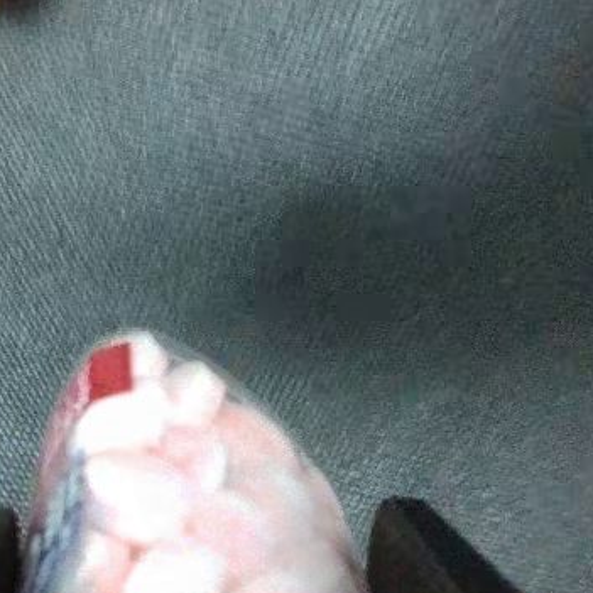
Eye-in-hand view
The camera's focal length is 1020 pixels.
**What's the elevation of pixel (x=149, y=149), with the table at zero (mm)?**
approximately 0 millimetres

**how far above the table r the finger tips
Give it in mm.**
approximately 98 millimetres

